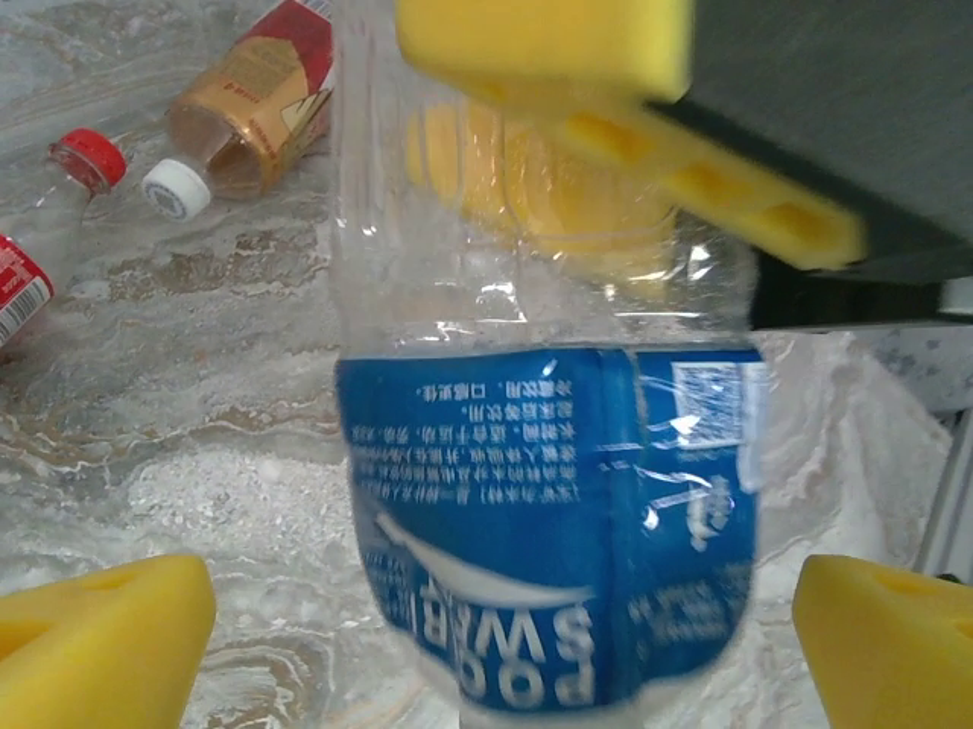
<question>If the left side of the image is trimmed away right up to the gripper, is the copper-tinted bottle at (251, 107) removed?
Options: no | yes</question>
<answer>yes</answer>
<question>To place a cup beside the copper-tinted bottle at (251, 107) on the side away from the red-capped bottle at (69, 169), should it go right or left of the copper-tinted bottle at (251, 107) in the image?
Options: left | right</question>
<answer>right</answer>
